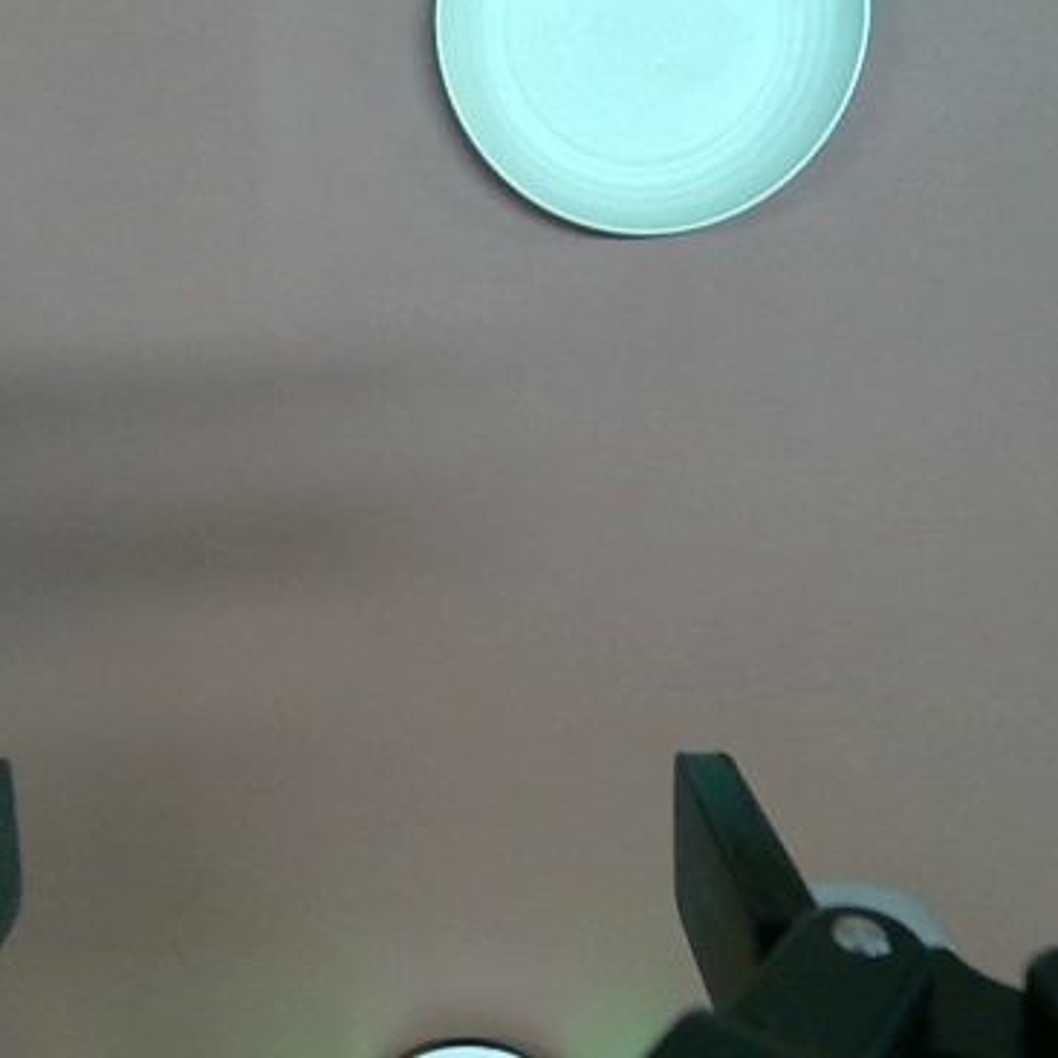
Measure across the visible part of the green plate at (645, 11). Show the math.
Actual size ~ 22.5 cm
Edge pixels: (437, 11), (868, 11)
Apparent size = 868 - 437 = 431 px
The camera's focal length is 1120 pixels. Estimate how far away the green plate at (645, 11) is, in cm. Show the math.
Depth = focal length * actual size / apparent size = 1120 * 22.5 / 431 = 58.5 cm
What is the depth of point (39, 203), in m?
0.63
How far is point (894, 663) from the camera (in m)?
0.65
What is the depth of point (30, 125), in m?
0.62
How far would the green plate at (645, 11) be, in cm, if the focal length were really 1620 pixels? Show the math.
Depth = focal length * actual size / apparent size = 1620 * 22.5 / 431 = 84.6 cm
